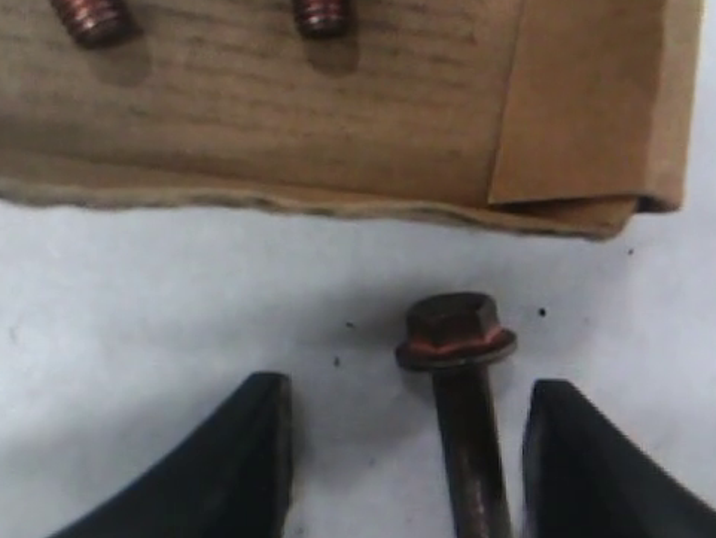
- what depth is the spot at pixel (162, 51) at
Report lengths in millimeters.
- 118mm.
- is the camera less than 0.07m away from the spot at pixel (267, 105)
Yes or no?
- No.
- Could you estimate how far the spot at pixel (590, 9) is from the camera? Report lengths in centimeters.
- 10.7cm.
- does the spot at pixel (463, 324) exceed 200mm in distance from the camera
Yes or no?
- No.
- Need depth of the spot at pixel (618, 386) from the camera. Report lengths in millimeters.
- 139mm.
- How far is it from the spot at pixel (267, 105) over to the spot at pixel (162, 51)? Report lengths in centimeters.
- 1.8cm.
